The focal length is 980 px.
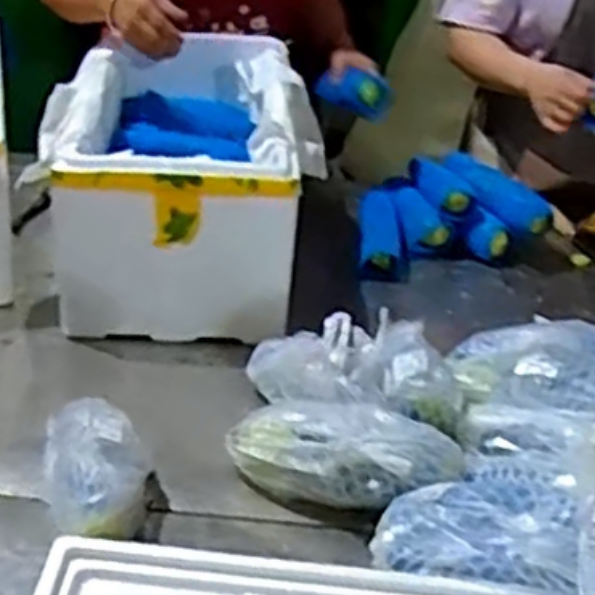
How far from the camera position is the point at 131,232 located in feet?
3.826

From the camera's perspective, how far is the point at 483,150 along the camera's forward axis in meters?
1.695

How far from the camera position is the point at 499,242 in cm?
145.5

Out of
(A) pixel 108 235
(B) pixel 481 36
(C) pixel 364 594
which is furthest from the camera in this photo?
(B) pixel 481 36

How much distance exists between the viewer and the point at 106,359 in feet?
3.976

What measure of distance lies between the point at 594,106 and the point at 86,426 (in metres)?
0.852

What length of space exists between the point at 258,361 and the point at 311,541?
26.4 centimetres

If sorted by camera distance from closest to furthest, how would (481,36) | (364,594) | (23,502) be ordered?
(364,594)
(23,502)
(481,36)

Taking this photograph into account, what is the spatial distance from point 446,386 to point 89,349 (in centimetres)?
45.6

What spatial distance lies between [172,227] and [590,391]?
504 millimetres

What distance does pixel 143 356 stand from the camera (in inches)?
48.18

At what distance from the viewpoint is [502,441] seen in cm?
101.8

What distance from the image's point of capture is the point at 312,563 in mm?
886

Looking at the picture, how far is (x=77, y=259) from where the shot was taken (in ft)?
3.902

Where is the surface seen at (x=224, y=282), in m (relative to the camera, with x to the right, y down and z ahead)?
(-0.090, -0.018, 1.202)

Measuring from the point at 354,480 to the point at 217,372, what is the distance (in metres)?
0.290

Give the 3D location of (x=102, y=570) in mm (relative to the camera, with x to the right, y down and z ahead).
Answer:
(-170, 238, 836)

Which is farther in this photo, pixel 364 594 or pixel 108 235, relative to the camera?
pixel 108 235

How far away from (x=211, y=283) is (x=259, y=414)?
237 mm

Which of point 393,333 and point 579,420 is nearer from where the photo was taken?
point 579,420

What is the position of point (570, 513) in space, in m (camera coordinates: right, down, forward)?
(0.245, 0.196, 0.889)

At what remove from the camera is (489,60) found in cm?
152.0
